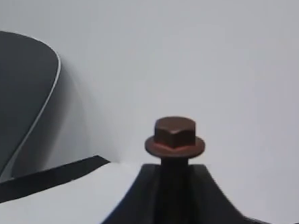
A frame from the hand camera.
<question>Distance of the bolt at (174,143) from the lens? (Unit: inches)</question>
<answer>about 4.2in</answer>
<question>What's the distance from my viewpoint to the spot at pixel (43,32)? (Unit: inches)</question>
<answer>about 38.6in</answer>
<question>If I'm looking through this camera, how far away is the spot at pixel (97,56)? (Unit: inches)</question>
<answer>about 34.8in</answer>
<question>Checking: how far is the spot at pixel (60,60) from my camera right now? (Unit: inches)</question>
<answer>about 37.3in</answer>
